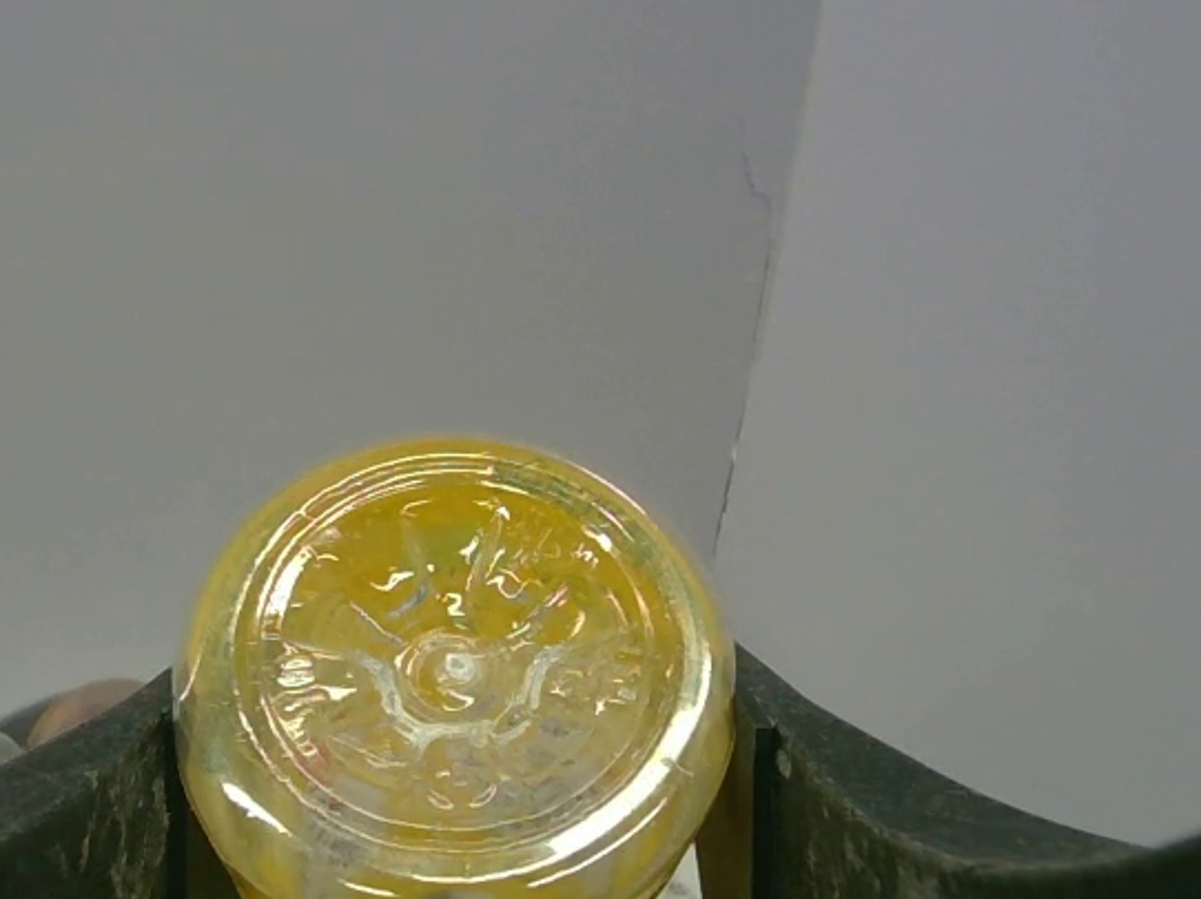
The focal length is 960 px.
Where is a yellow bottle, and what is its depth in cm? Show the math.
Pixel: (453, 669)
Opposite edges: (205, 593), (670, 872)
Span in the image = sqrt((670 - 205)**2 + (872 - 593)**2) = 542 px
Physical span ~ 6.0 cm
Depth = focal length * physical span / span in the image = 960 * 6.0 / 542 = 10.6 cm
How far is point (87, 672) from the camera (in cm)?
64.8
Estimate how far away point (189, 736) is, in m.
0.102
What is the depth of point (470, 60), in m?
0.492
